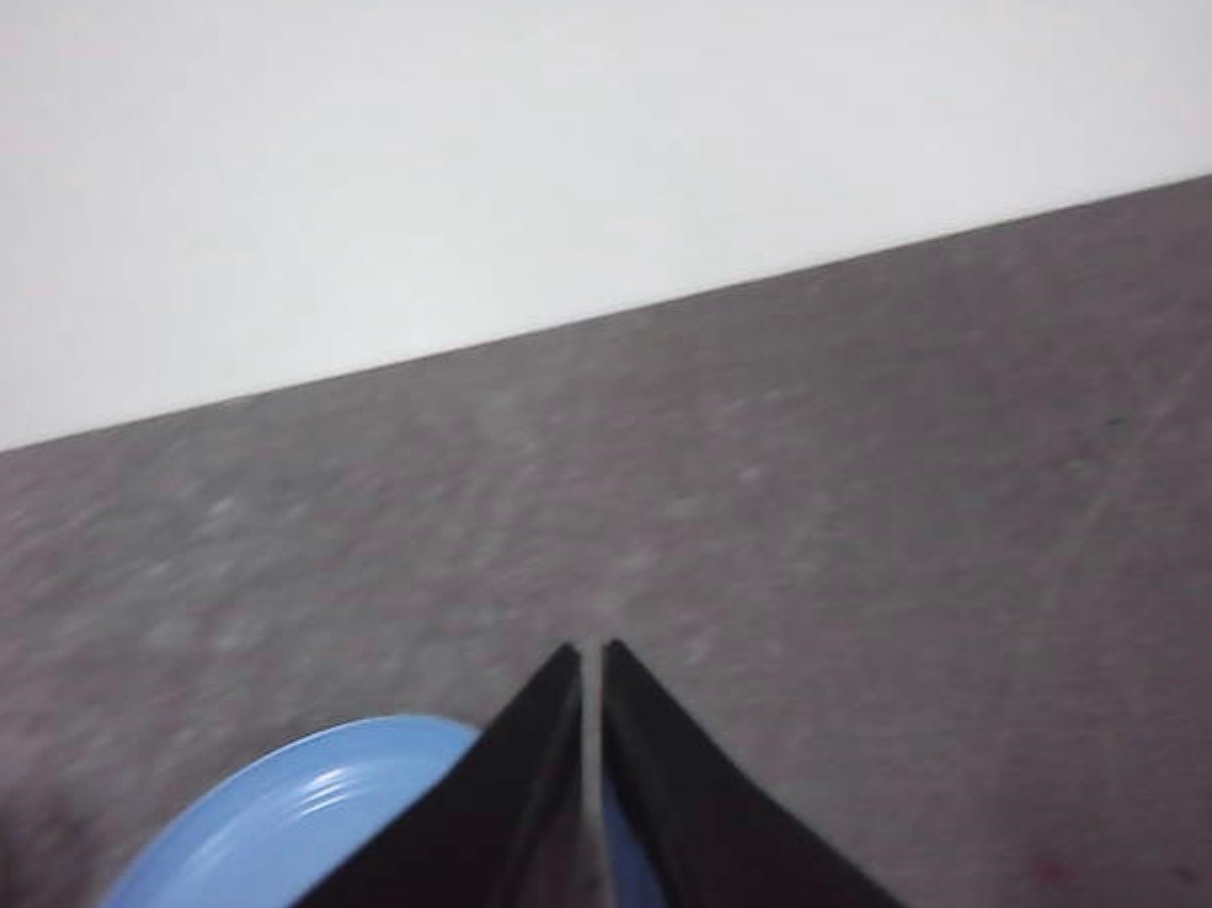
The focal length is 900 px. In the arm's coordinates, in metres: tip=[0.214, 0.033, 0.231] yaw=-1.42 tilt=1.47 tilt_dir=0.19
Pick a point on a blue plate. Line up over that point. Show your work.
Blue plate: at (301, 822)
Spot straight below the gripper: below the picture
Offset right in the picture ≈ -0.199 m
Offset up in the picture ≈ 0.180 m
Picture right, in the arm's axes = (cos(yaw), sin(yaw)) = (cos(-1.42), sin(-1.42)) = (0.150, -0.989)
Picture up, in the arm's axes = (-sin(yaw), cos(yaw)) = (0.989, 0.150)
Move = offset right · picture right + offset up · picture up = -0.199 · (0.150, -0.989) + 0.180 · (0.989, 0.150) = (0.148, 0.224) m
Goal = tip + move = (0.214, 0.033) + (0.148, 0.224) = (0.362, 0.257) m
Length of the move = √(0.148² + 0.224²) = 0.268 m
Lined up to begin with (within 0.02 m)? 0.268 ≥ 0.02, so no
